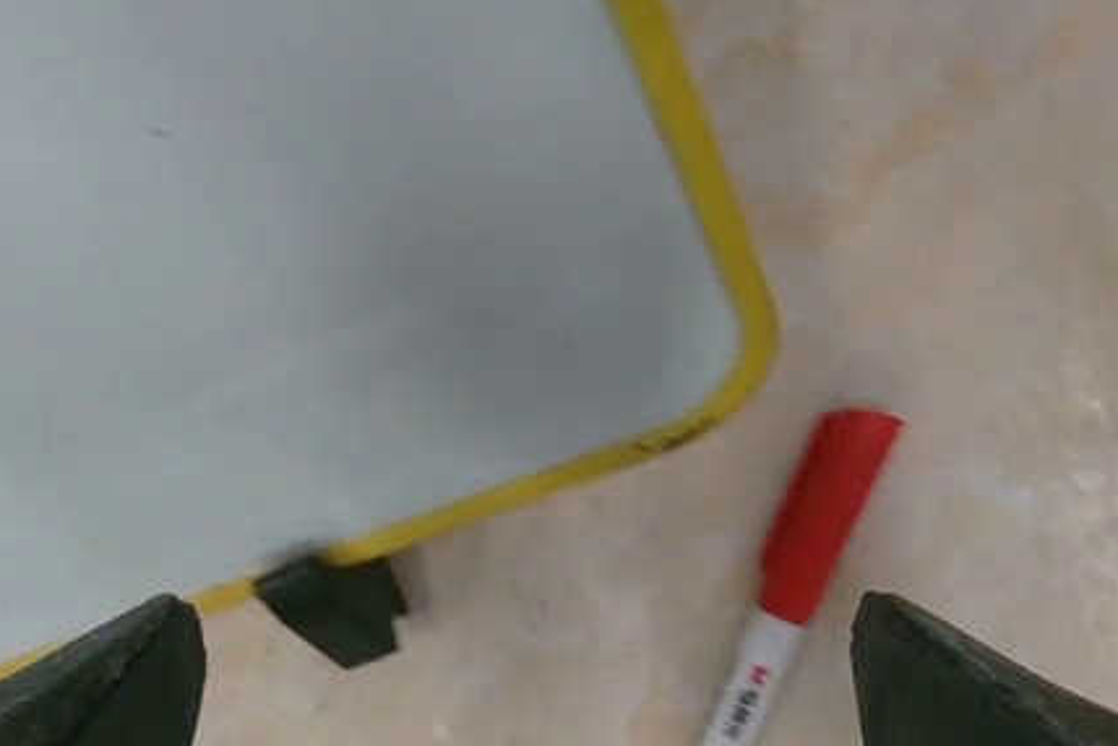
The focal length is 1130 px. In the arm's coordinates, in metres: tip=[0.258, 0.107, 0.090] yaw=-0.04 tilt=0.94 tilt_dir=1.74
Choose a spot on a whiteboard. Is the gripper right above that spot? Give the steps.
Whiteboard: at (76, 230)
Where the gripper would land: (640, 579)
Gap right in the picture: about -0.056 m
Gap up in the picture: about 0.050 m
Picture right, in the arm's axes = (cos(yaw), sin(yaw)) = (cos(-0.04), sin(-0.04)) = (0.999, -0.040)
Picture up, in the arm's axes = (-sin(yaw), cos(yaw)) = (0.040, 0.999)
Move = gap right * picture right + gap up * picture up = -0.056 * (0.999, -0.040) + 0.050 * (0.040, 0.999) = (-0.054, 0.052) m
New position = tip + move = (0.258, 0.107) + (-0.054, 0.052) = (0.204, 0.159) m
Length of the move = sqrt((-0.054)^2 + 0.052^2) = 0.075 m
Lined up (within 0.02 m)? 0.075 >= 0.02, so no
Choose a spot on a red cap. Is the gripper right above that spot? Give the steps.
Red cap: at (853, 439)
Where the gripper would land: (640, 579)
Gap right in the picture: about 0.041 m
Gap up in the picture: about 0.027 m
Picture right, in the arm's axes = (cos(yaw), sin(yaw)) = (cos(-0.04), sin(-0.04)) = (0.999, -0.040)
Picture up, in the arm's axes = (-sin(yaw), cos(yaw)) = (0.040, 0.999)
Move = gap right * picture right + gap up * picture up = 0.041 * (0.999, -0.040) + 0.027 * (0.040, 0.999) = (0.042, 0.025) m
New position = tip + move = (0.258, 0.107) + (0.042, 0.025) = (0.300, 0.132) m
Length of the move = sqrt(0.042^2 + 0.025^2) = 0.049 m
Lined up (within 0.02 m)? 0.049 >= 0.02, so no
